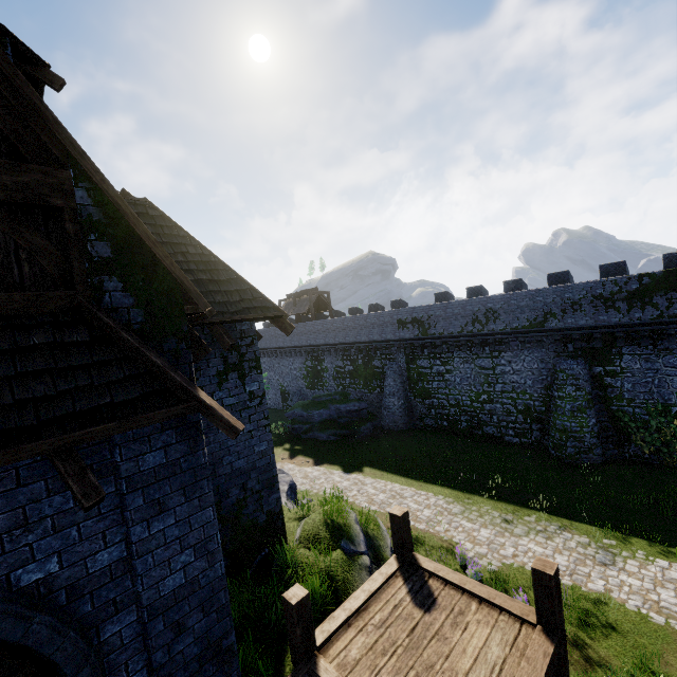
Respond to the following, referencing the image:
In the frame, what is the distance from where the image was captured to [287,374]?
42.2 m

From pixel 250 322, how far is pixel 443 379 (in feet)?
71.1

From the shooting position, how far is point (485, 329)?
23.6 metres

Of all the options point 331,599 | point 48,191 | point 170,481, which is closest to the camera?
point 48,191

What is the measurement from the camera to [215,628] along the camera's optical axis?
4.31 metres

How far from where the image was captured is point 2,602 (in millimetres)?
2982

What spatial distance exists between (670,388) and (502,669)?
63.8 feet

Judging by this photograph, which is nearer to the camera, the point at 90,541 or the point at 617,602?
the point at 90,541

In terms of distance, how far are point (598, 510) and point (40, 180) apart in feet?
66.9

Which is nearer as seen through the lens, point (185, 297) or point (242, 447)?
point (185, 297)

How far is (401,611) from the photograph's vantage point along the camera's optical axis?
21.2ft

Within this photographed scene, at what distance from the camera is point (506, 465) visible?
1981cm

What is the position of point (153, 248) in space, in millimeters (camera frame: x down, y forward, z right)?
(-1082, 4051, -2209)

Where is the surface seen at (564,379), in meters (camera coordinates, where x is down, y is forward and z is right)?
(2.43, 20.16, 13.45)

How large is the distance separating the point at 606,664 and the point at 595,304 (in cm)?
1646

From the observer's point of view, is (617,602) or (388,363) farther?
(388,363)

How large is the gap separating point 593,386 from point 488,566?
13.6 m

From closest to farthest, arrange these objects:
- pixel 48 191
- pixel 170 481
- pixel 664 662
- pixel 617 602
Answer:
pixel 48 191
pixel 170 481
pixel 664 662
pixel 617 602

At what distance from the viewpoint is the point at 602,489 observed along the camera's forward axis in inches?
648

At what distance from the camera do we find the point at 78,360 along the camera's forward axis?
326cm

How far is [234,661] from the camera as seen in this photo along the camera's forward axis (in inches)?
175

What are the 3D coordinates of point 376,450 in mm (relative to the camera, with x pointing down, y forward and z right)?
(8304, 25188, 2794)

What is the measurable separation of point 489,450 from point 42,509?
23.8 meters
